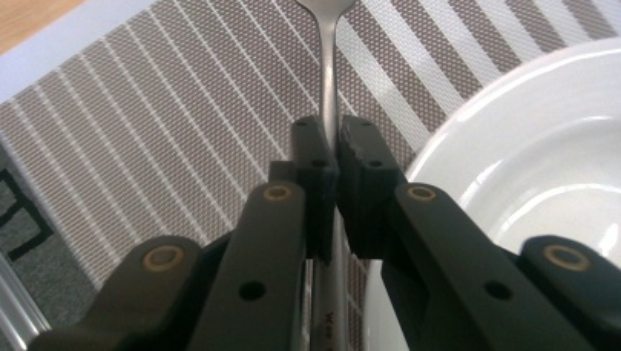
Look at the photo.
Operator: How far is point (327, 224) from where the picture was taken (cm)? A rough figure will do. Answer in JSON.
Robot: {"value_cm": 9}
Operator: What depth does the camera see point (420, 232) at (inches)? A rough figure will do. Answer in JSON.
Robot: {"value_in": 3}
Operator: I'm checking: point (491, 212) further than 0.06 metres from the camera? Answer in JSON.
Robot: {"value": true}
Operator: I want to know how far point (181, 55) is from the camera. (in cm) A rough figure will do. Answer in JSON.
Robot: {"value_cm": 15}
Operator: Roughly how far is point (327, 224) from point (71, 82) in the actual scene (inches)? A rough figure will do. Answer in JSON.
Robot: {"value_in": 6}
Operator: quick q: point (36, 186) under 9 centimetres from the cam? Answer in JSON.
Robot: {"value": false}
